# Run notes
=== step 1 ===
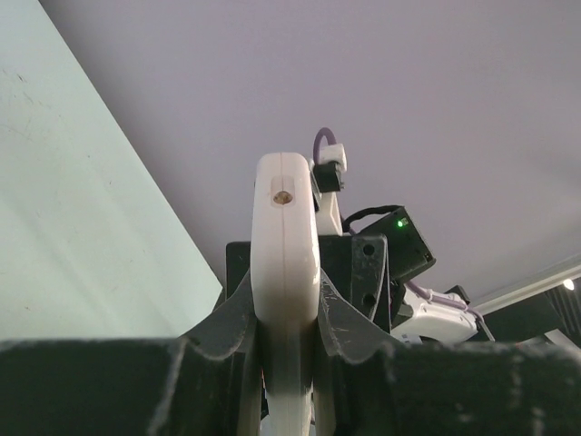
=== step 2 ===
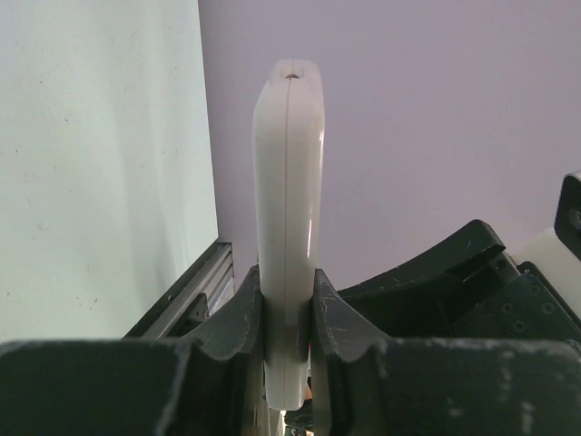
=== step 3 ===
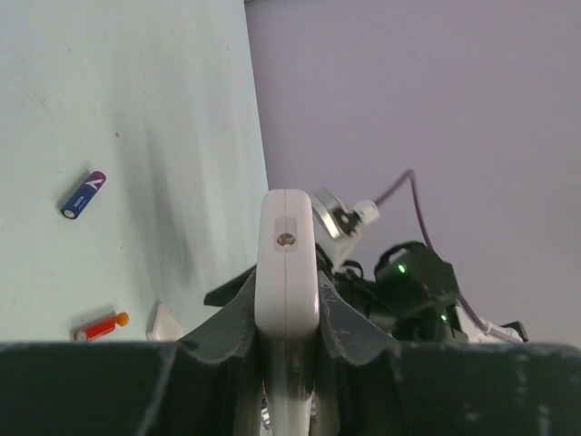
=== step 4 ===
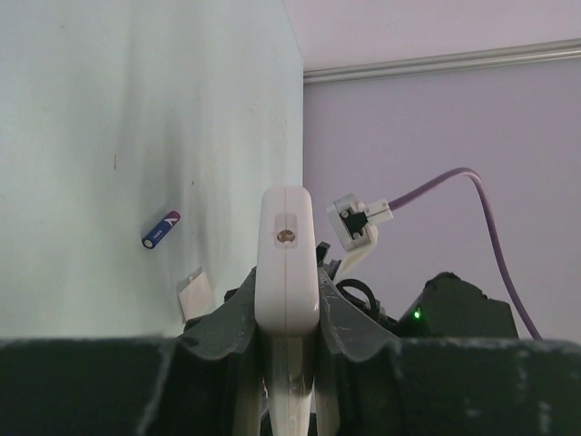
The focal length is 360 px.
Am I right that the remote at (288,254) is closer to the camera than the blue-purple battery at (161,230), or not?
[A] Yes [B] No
[A]
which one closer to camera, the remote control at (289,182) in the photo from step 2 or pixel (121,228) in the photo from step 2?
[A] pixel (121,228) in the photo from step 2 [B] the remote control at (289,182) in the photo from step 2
[B]
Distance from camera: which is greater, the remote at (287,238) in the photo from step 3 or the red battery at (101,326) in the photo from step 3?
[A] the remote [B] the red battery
[B]
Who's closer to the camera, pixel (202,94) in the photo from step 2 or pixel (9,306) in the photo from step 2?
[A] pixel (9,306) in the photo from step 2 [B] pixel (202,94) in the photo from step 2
[A]
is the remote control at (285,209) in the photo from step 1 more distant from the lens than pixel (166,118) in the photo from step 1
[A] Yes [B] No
[B]
